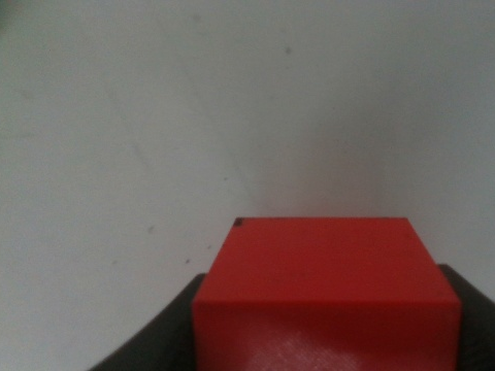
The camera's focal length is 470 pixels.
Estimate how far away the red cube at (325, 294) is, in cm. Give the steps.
Actual span ≈ 5.3 cm
Opposite edges: (197, 294), (455, 294)
Span in the image = 455 - 197 = 258 px
Depth = focal length · actual span / span in the image = 470 · 5.3 / 258 = 9.7 cm
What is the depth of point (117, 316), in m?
0.17
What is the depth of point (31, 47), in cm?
14.7
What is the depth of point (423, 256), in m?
0.12
